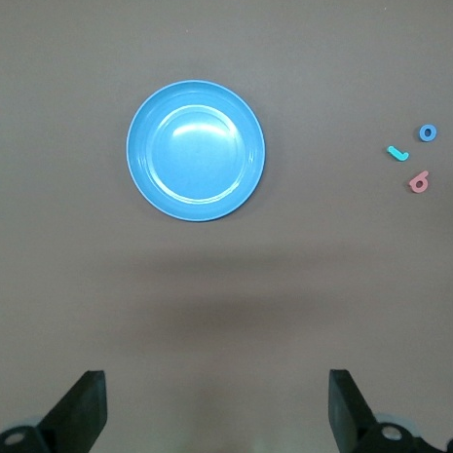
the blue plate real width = 0.199m.
